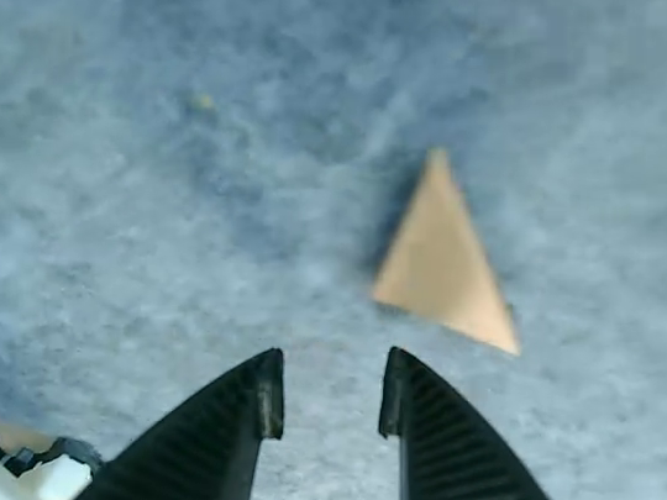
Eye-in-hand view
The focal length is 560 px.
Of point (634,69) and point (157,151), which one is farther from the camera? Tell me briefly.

Measured from the camera, the farther of point (157,151) and point (634,69) is point (157,151).

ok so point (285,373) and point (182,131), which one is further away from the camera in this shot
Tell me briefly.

As for point (285,373) and point (182,131), the farther away is point (285,373).

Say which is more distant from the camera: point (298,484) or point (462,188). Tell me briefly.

Of point (298,484) and point (462,188), the more distant from the viewpoint is point (298,484).

